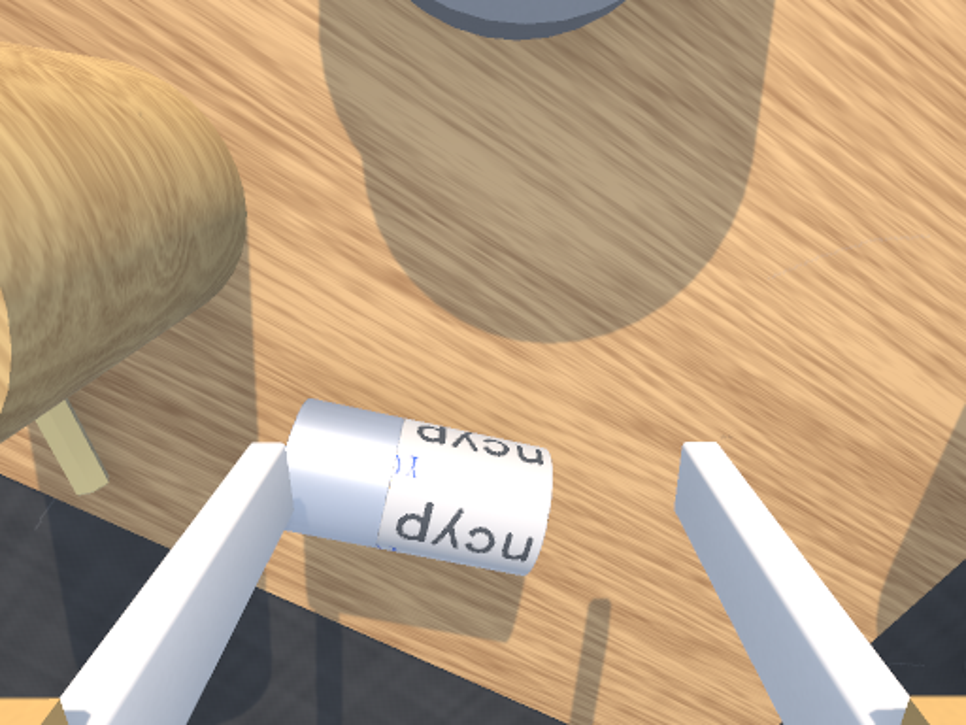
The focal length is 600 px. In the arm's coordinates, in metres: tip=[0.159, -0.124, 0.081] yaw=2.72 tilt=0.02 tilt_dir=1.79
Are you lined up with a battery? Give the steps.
Battery: pixel (417, 488)
Spot straight below the gripper: (481, 383)
Gap right in the image ≈ -0.012 m
Gap up in the image ≈ -0.010 m
Image right, in the arm's axes = (cos(yaw), sin(yaw)) = (cos(2.72), sin(2.72)) = (-0.912, 0.409)
Image up, in the arm's axes = (-sin(yaw), cos(yaw)) = (-0.409, -0.912)
Move = gap right × image right + gap up × image up = -0.012 × (-0.912, 0.409) + (-0.010) × (-0.409, -0.912) = (0.015, 0.004) m
Goal = tip + move = (0.159, -0.124) + (0.015, 0.004) = (0.174, -0.120) m
Length of the move = √(0.015² + 0.004²) = 0.016 m
Lined up (within 0.02 m)? 0.016 < 0.02, so yes
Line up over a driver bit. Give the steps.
Driver bit: pixel (72, 448)
Spot straight below the gripper: (481, 383)
Gap right in the image ≈ -0.086 m
Gap up in the image ≈ -0.012 m
Image right, in the arm's axes = (cos(yaw), sin(yaw)) = (cos(2.72), sin(2.72)) = (-0.912, 0.409)
Image up, in the arm's axes = (-sin(yaw), cos(yaw)) = (-0.409, -0.912)
Move = gap right × image right + gap up × image up = -0.086 × (-0.912, 0.409) + (-0.012) × (-0.409, -0.912) = (0.083, -0.024) m
Goal = tip + move = (0.159, -0.124) + (0.083, -0.024) = (0.242, -0.148) m
Length of the move = √(0.083² + (-0.024)²) = 0.086 m
Lined up before the move (within 0.02 m)? 0.086 ≥ 0.02, so no
